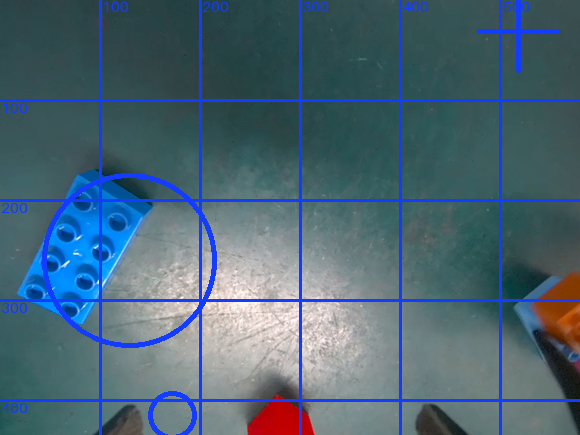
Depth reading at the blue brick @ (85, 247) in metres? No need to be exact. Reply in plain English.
Somewhere near 0.14 metres.

